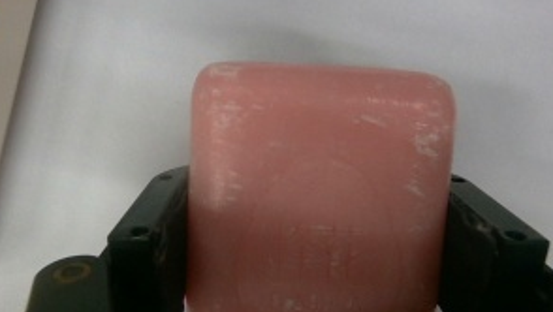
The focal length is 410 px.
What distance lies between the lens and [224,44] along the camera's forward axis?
0.464 ft

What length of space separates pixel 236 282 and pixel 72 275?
0.084 ft

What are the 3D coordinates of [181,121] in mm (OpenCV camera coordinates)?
(-33, -12, 140)

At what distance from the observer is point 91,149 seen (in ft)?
0.455

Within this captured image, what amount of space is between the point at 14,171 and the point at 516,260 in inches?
5.83

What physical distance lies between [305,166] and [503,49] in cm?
11.4

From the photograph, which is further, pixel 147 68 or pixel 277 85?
pixel 147 68

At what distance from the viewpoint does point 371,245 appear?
6.7cm

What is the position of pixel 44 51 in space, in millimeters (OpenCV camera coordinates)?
(-80, -36, 139)

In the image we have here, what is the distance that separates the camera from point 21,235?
5.39 inches

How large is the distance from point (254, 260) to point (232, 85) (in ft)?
0.095

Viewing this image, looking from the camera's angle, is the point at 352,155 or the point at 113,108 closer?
the point at 352,155

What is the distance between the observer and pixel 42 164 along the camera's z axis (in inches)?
5.43

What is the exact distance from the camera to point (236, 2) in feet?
0.466

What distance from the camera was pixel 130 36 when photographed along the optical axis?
140mm

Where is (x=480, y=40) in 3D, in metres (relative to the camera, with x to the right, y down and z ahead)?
(0.070, -0.040, 0.144)

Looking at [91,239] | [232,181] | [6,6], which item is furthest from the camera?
[91,239]

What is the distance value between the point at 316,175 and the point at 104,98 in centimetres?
10.1

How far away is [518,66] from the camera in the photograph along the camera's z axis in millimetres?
144

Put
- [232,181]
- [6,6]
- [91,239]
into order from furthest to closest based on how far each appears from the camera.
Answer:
[91,239] > [6,6] > [232,181]

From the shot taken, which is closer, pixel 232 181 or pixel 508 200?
pixel 232 181

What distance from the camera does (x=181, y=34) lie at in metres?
0.141

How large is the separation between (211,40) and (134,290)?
0.322 ft
